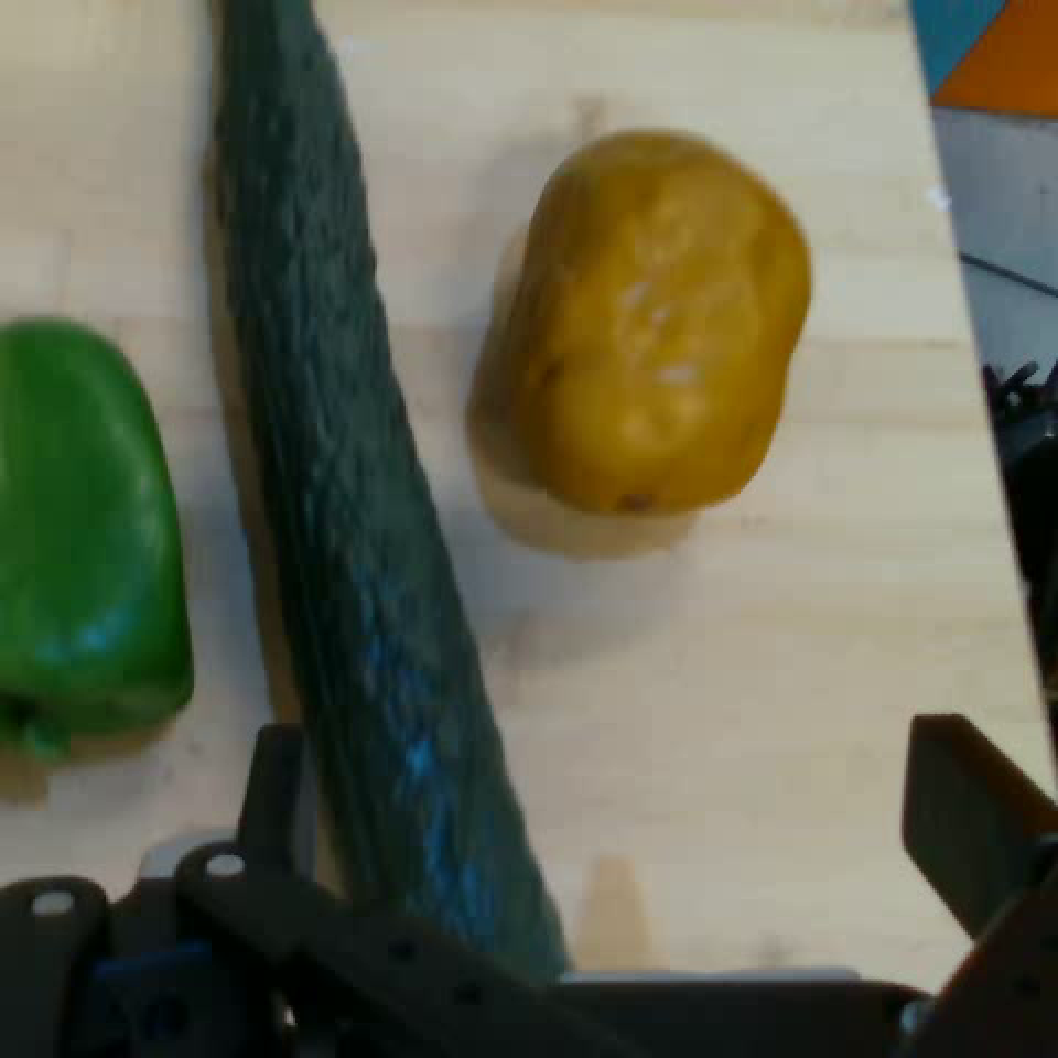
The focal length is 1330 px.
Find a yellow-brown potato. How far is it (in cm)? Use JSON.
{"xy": [649, 318], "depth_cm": 27.2}
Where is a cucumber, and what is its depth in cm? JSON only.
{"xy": [366, 549], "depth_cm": 26.3}
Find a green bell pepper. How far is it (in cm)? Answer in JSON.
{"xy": [12, 541], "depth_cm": 23.6}
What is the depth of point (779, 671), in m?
0.30
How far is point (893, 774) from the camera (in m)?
0.30
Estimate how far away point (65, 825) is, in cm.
27.8
